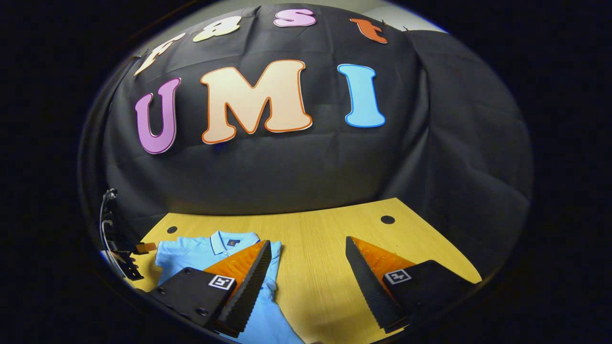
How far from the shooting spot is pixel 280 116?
437 millimetres

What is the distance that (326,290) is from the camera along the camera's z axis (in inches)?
9.28

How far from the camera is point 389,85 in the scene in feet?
1.53

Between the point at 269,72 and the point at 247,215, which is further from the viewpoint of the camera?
the point at 247,215

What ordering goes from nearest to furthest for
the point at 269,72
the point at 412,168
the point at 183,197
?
the point at 269,72
the point at 183,197
the point at 412,168

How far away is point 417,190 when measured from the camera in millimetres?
684

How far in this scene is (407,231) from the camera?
378 mm

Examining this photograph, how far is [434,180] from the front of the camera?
623mm

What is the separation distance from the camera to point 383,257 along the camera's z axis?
0.09 meters

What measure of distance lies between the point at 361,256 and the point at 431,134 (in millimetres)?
849

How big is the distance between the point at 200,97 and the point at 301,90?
1.124ft

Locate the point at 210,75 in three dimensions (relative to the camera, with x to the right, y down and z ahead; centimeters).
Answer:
(-32.2, -38.3, 32.6)

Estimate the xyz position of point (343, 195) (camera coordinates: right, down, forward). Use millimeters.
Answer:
(142, 84, 575)

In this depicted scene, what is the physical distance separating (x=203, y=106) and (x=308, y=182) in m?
0.47

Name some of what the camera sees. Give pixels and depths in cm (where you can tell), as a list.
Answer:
- shirt (191, 251): 32.4 cm
- cable (103, 223)

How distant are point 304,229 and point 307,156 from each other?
0.876ft

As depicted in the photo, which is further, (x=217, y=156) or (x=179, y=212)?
(x=179, y=212)

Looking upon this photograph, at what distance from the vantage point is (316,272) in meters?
0.29
